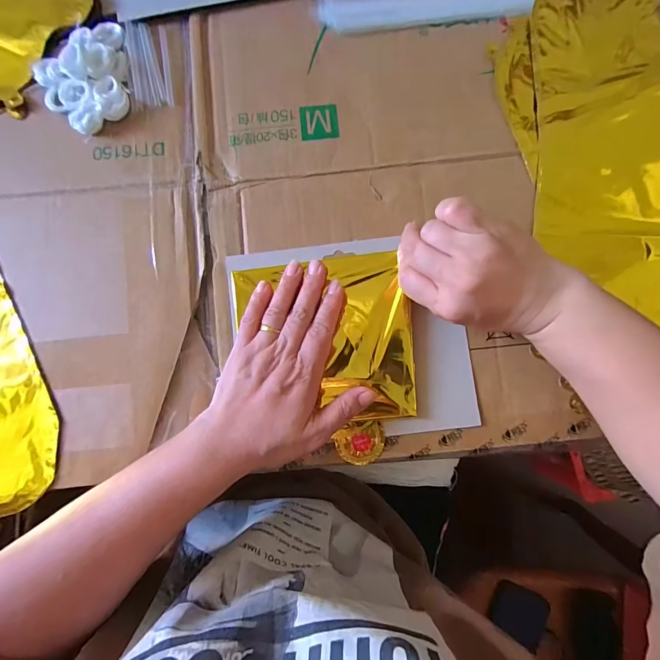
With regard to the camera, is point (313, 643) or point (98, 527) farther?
point (98, 527)

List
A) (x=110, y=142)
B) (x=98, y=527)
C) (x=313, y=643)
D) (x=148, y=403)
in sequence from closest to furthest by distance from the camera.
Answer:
(x=313, y=643)
(x=98, y=527)
(x=148, y=403)
(x=110, y=142)

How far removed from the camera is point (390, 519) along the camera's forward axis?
0.438 meters

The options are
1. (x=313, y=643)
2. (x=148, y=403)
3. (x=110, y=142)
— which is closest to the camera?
(x=313, y=643)

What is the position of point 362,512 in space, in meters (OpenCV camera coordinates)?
(0.038, 0.215, 0.433)

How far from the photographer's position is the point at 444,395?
0.302 meters

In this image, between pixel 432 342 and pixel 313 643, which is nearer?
pixel 313 643

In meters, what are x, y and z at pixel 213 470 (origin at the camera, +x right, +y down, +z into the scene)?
(-0.079, 0.095, 0.249)

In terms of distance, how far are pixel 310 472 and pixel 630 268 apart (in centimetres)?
37.5

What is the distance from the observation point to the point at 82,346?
1.002 feet

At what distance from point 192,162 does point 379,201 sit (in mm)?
170

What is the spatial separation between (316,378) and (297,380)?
0.58 inches

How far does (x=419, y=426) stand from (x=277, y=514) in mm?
163

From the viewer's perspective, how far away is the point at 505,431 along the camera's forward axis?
0.297 m

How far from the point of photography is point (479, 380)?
0.988ft

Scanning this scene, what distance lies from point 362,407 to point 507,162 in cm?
24.4

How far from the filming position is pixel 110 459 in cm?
29.5

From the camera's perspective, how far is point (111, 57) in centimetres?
32.9

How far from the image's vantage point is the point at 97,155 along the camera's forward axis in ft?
1.084

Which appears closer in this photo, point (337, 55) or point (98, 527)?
point (98, 527)

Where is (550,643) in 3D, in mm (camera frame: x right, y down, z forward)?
(359, 509, 594)

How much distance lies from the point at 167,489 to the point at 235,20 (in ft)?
1.352

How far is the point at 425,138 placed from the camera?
32.2 centimetres
